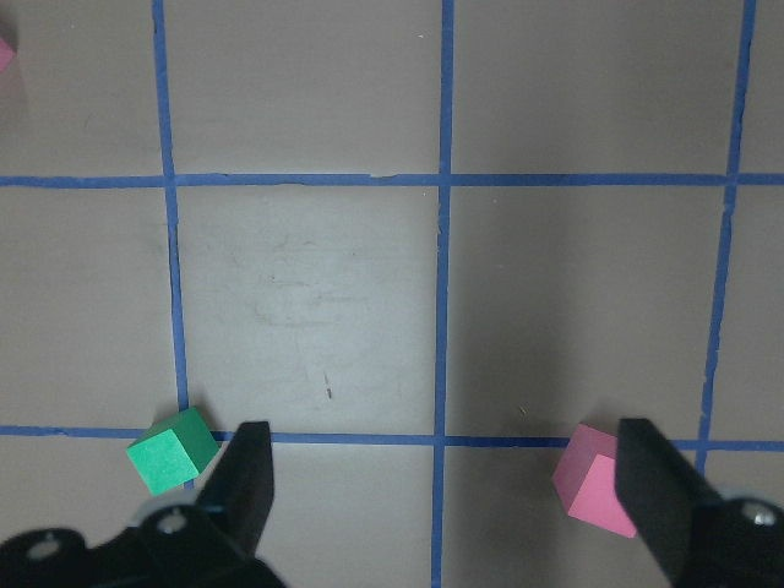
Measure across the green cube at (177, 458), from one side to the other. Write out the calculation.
Actual size ≈ 5.7 cm
Opposite edges: (157, 424), (191, 480)
Size in pixels = √((191 - 157)² + (480 - 424)²) = 66 px
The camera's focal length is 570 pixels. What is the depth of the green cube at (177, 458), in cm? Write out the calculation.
Distance from the camera = focal length · actual size / size in pixels = 570 · 5.7 / 66 = 49.2 cm
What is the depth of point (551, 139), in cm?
48.0
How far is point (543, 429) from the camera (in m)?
0.527
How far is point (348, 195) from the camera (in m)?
0.496
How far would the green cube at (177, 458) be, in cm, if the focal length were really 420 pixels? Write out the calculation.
Distance from the camera = focal length · actual size / size in pixels = 420 · 5.7 / 66 = 36.3 cm
